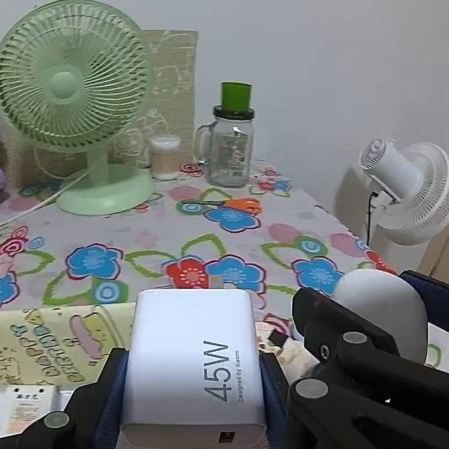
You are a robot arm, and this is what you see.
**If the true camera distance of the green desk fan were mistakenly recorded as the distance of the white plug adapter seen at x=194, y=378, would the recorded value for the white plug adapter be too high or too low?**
Too high.

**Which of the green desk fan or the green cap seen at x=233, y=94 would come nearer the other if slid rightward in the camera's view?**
The green desk fan.

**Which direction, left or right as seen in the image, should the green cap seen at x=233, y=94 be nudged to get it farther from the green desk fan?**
Right.

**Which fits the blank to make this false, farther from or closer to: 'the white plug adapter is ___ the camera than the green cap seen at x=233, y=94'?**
Farther from.

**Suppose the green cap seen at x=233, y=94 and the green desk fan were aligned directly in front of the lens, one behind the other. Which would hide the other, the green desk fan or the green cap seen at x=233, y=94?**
The green desk fan.

